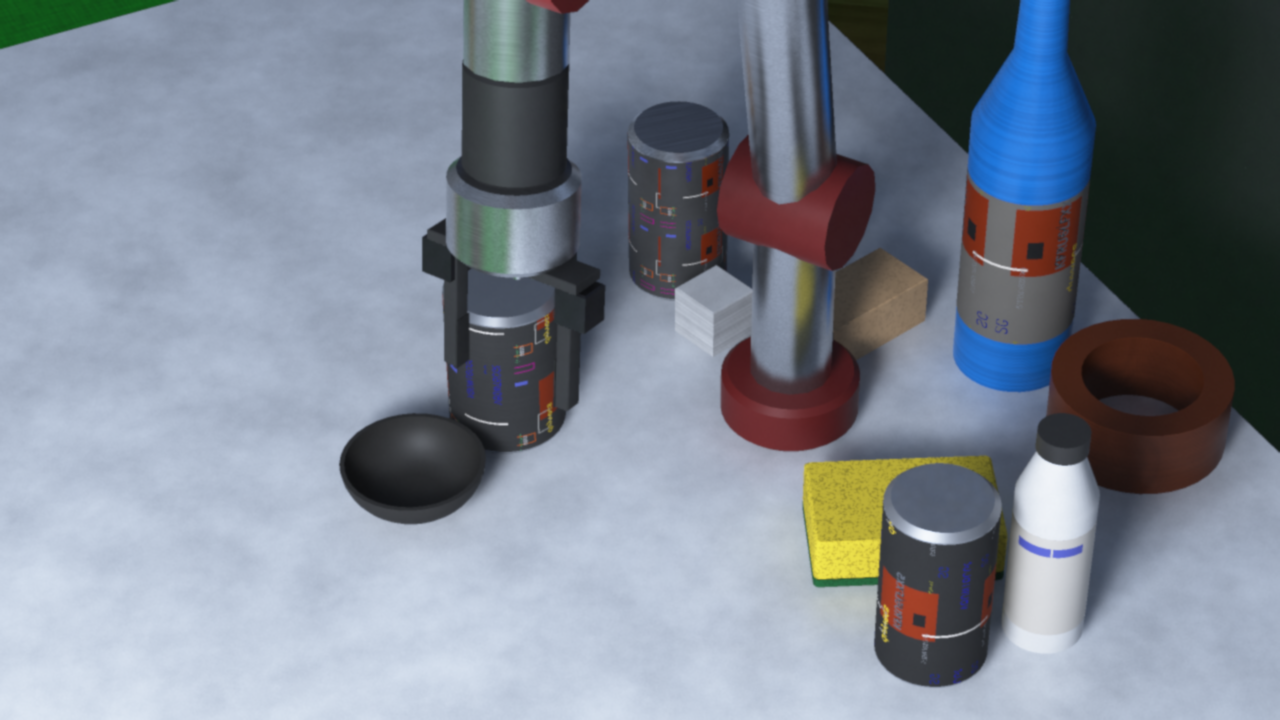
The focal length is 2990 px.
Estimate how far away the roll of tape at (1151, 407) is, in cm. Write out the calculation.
Real size ≈ 11.1 cm
Endpoints: (1048, 396), (1229, 416)
Apparent size = √((1229 - 1048)² + (416 - 396)²) = 182 px
Distance from the camera = focal length · real size / apparent size = 2990 · 11.1 / 182 = 182.4 cm
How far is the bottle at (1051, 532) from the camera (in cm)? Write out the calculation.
Real size ≈ 4.7 cm
Endpoints: (1011, 528), (1094, 538)
Apparent size = √((1094 - 1011)² + (538 - 528)²) = 84 px
Distance from the camera = focal length · real size / apparent size = 2990 · 4.7 / 84 = 167.3 cm
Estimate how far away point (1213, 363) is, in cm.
187.5
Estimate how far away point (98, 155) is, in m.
2.133
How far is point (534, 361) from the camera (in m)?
1.839
